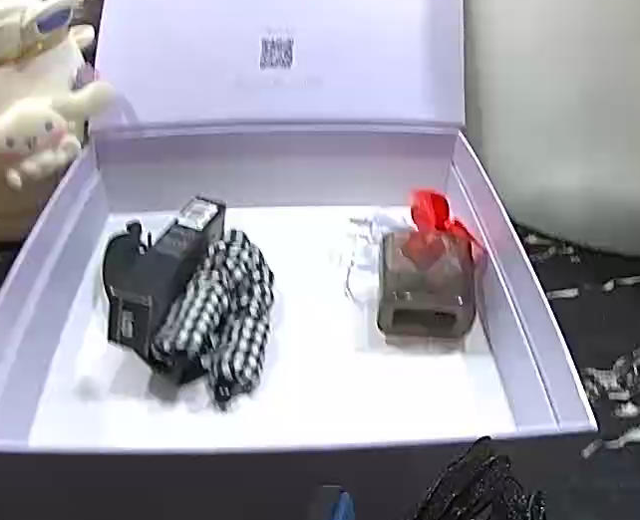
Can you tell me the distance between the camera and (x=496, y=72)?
0.357 metres

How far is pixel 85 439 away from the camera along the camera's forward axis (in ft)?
0.787

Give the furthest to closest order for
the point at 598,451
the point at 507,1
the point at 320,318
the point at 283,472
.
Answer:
the point at 507,1, the point at 320,318, the point at 598,451, the point at 283,472

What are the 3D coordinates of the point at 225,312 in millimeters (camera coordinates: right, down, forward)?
(-42, 23, 272)

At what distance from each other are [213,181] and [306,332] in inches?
4.93

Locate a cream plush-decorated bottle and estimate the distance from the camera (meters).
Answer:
(12,93), 0.296 meters

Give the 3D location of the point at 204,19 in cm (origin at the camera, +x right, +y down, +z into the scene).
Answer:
(-7.4, -14.6, 34.9)

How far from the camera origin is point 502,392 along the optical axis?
0.261 metres

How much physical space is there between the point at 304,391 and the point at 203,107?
18.0 cm

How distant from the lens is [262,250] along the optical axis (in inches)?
13.53

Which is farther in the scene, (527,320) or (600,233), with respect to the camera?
(600,233)

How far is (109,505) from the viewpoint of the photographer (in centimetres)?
18.8

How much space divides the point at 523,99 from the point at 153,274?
0.238 meters

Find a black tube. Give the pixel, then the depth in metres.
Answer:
(160,273), 0.255 metres

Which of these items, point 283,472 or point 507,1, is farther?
point 507,1

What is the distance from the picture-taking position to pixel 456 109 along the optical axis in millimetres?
352

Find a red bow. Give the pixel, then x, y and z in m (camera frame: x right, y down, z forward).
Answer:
(430,212), at (0.054, -0.024, 0.302)

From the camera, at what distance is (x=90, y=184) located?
0.342 metres

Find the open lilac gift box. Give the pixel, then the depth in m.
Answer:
[275,482], 0.182 m

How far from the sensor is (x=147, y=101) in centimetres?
34.6

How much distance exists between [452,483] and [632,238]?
30.4 cm
